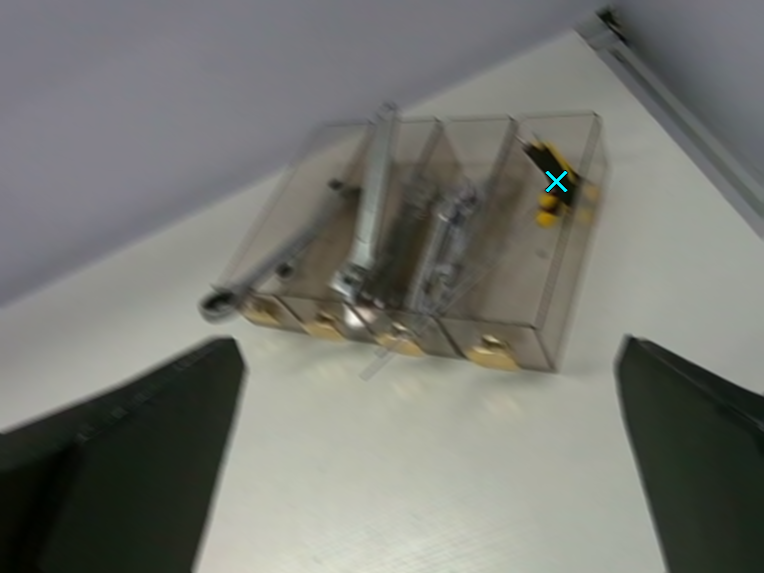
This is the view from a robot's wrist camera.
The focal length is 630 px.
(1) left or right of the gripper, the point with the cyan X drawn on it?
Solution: right
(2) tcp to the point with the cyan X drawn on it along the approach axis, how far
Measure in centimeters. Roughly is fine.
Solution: 32 centimeters
